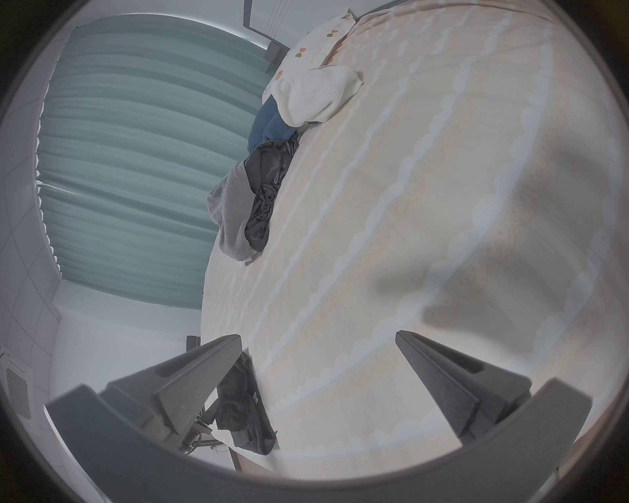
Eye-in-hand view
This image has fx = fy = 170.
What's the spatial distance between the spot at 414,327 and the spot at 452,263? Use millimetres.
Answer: 51 mm
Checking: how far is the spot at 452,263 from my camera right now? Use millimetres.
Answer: 93 mm
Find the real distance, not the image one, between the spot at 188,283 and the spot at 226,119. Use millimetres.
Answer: 2067 mm
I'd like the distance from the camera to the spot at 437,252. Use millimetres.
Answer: 103 mm
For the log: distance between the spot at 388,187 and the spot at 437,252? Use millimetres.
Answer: 76 mm
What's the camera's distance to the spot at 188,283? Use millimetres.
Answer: 2013 mm
